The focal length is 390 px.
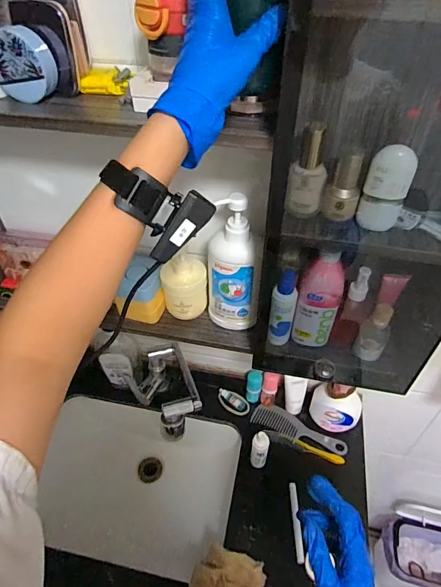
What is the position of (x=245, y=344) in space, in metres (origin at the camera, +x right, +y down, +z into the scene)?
(0.043, 0.089, 0.674)

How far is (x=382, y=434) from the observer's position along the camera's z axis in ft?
4.05

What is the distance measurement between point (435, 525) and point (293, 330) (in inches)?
39.72

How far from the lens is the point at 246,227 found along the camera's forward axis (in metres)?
0.55

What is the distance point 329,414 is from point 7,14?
2.721 ft

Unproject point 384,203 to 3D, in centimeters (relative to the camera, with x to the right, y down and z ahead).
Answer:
(19.5, -10.6, 46.2)

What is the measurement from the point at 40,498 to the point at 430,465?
1.08 m

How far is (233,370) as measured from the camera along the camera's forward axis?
2.996 feet

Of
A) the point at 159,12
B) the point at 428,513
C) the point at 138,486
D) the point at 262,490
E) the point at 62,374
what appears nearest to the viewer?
the point at 62,374

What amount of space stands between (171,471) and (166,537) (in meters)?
0.14

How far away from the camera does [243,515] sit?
29.36 inches

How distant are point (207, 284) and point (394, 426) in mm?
899

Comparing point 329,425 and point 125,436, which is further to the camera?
point 125,436

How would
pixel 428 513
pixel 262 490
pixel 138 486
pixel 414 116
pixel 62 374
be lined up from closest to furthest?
1. pixel 62 374
2. pixel 414 116
3. pixel 262 490
4. pixel 138 486
5. pixel 428 513

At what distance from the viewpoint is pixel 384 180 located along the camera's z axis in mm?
431

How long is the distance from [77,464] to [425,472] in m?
1.00

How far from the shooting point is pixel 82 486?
0.90 meters

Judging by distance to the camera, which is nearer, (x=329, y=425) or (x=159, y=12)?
(x=159, y=12)

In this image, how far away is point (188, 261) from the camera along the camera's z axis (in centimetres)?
63.7

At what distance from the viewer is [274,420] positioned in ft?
2.84

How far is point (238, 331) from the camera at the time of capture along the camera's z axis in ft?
2.23

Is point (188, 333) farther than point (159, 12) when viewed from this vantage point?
Yes

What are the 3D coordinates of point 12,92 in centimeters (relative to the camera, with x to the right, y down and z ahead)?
(-24.7, -24.0, 46.4)
